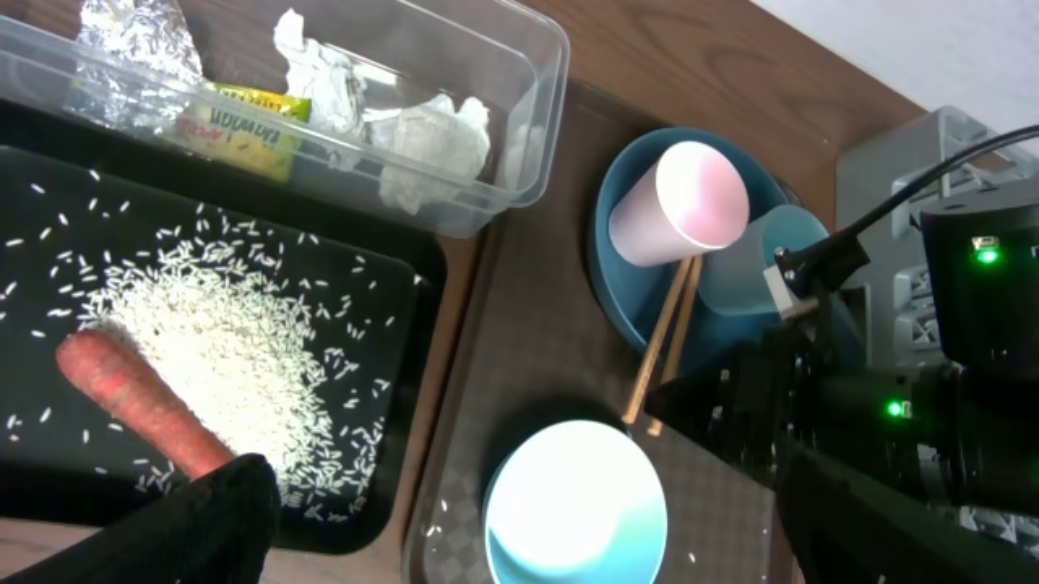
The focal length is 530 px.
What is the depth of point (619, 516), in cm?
35.1
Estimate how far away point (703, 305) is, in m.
0.433
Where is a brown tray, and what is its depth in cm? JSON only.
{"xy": [546, 364], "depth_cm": 37.8}
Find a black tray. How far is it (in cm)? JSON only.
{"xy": [52, 148], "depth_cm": 29.3}
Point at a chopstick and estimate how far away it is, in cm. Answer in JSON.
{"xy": [687, 273], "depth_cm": 39.3}
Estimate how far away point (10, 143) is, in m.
0.288
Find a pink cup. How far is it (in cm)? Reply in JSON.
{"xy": [679, 216], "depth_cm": 35.1}
